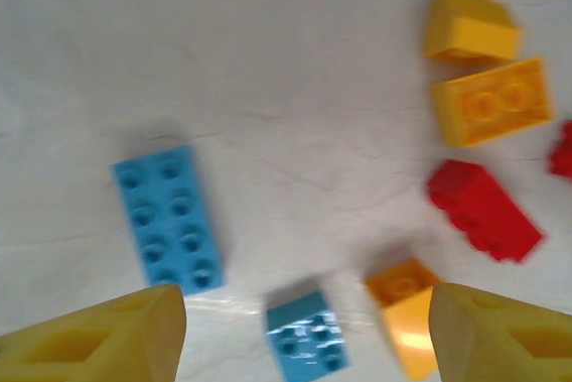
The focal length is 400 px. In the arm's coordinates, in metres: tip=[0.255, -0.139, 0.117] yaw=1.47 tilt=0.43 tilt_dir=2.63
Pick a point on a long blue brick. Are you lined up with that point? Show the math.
Long blue brick: at (170, 219)
Spot straight below the gripper: (266, 217)
Error right in the picture ≈ -0.042 m
Error up in the picture ≈ 0.005 m
Picture right, in the arm's axes = (cos(yaw), sin(yaw)) = (cos(1.47), sin(1.47)) = (0.101, 0.995)
Picture up, in the arm's axes = (-sin(yaw), cos(yaw)) = (-0.995, 0.101)
Move = error right × picture right + error up × picture up = -0.042 × (0.101, 0.995) + 0.005 × (-0.995, 0.101) = (-0.009, -0.041) m
Goal = tip + move = (0.255, -0.139) + (-0.009, -0.041) = (0.246, -0.180) m
Length of the move = √((-0.009)² + (-0.041)²) = 0.042 m
Lined up (within 0.02 m)? 0.042 ≥ 0.02, so no
